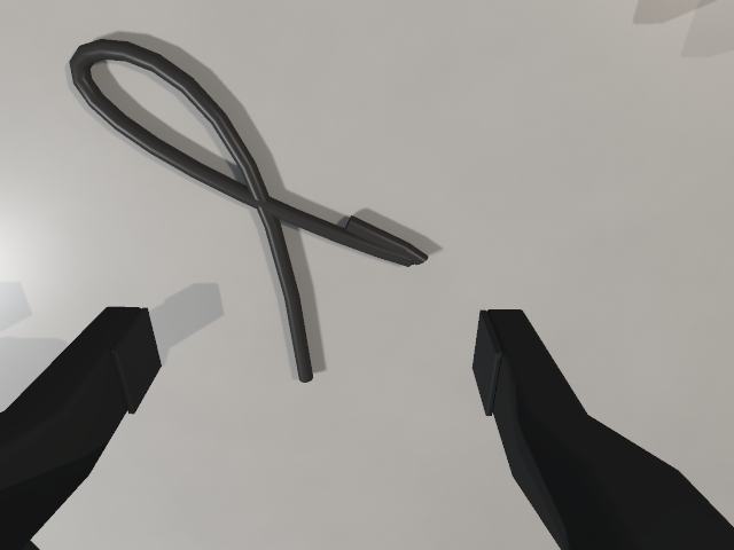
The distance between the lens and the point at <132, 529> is 0.282 meters.
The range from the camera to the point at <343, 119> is 0.188 meters.
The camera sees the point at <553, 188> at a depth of 0.198 meters.
